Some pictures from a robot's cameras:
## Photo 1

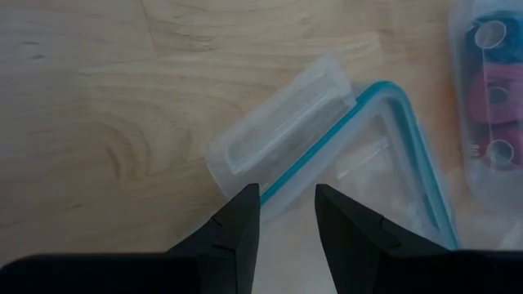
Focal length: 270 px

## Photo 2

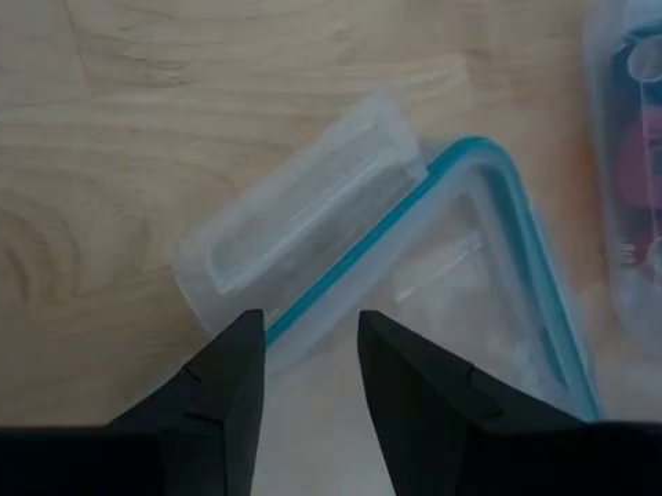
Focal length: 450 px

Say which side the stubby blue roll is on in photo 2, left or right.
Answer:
right
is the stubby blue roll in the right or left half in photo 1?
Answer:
right
